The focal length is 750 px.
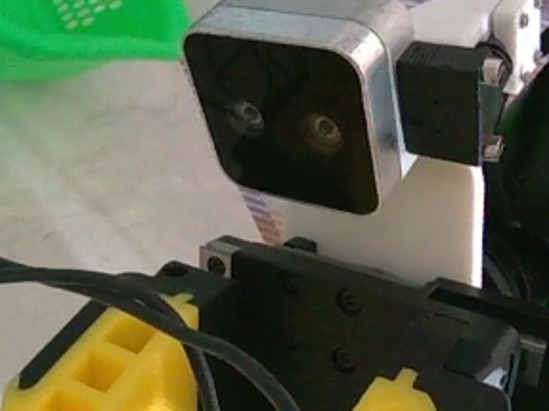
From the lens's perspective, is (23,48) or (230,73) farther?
(23,48)

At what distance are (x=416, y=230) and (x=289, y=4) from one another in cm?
6.3

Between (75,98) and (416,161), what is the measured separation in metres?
0.452

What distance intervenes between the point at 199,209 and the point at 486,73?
1.750 ft

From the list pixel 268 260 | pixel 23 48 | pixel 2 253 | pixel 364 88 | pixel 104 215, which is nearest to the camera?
pixel 364 88

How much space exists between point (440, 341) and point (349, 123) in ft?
0.155

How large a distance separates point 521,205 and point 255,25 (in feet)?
0.341

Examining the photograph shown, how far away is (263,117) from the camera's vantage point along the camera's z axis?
0.504 feet

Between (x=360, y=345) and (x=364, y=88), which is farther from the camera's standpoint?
(x=360, y=345)

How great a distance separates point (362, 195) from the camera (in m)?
0.155

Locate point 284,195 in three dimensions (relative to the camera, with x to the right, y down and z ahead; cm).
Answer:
(0.2, -0.2, 16.9)

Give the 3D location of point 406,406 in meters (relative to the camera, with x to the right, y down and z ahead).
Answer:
(0.024, 0.036, 0.135)

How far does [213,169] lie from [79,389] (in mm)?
579

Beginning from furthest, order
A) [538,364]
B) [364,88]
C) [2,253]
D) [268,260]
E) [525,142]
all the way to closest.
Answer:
[2,253] > [525,142] > [268,260] > [538,364] > [364,88]

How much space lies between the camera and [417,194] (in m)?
0.170

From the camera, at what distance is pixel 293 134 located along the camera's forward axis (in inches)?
6.00

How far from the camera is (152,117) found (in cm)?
66.2

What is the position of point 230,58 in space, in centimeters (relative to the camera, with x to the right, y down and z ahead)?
(-0.8, -2.8, 14.6)

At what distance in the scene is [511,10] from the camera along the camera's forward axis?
0.510 ft

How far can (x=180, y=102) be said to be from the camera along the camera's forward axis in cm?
73.1

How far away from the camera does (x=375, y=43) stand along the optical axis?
13.5 centimetres

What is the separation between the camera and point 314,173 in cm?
15.7

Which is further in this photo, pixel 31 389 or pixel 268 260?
pixel 268 260
